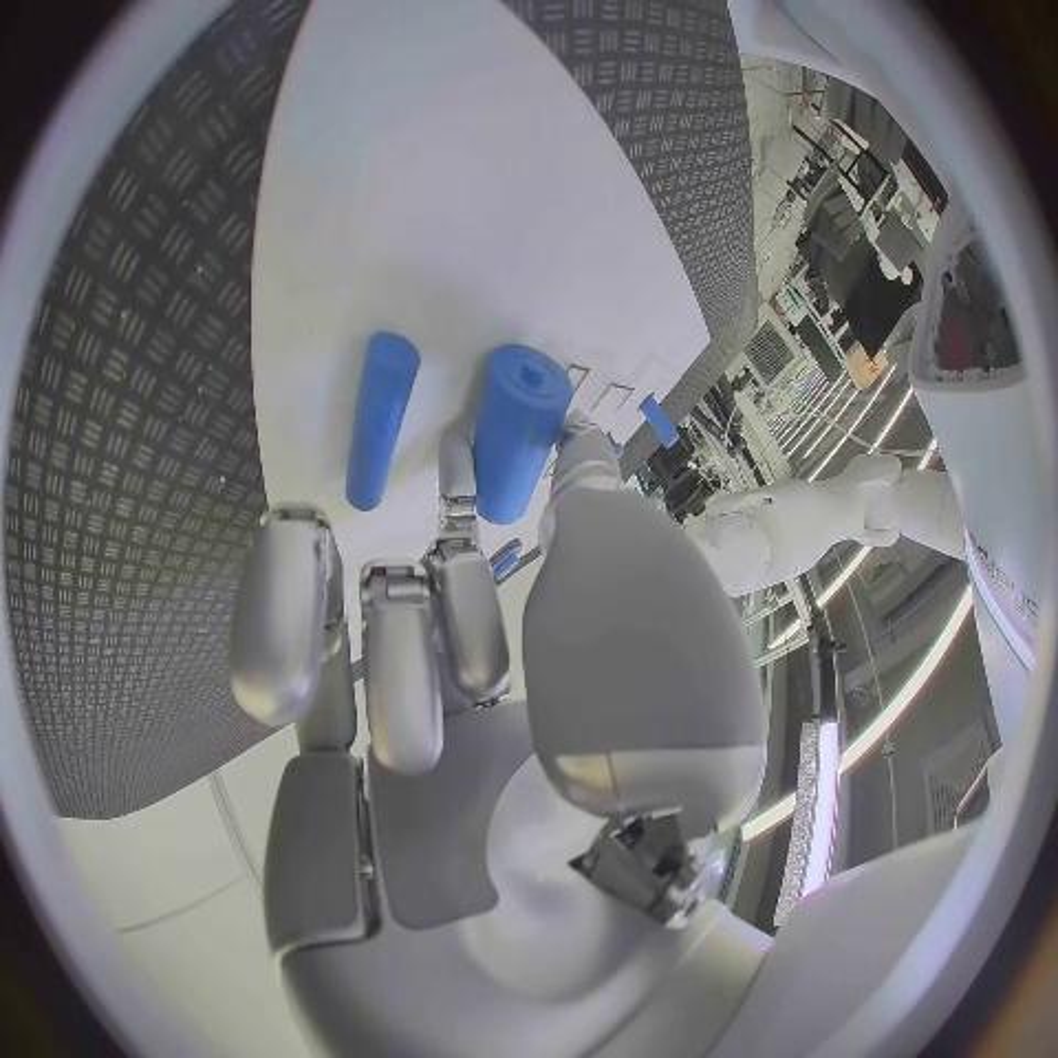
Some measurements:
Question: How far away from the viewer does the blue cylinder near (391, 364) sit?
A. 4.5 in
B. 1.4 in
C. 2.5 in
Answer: C

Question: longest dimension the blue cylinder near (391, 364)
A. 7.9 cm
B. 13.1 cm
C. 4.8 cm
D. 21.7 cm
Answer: C

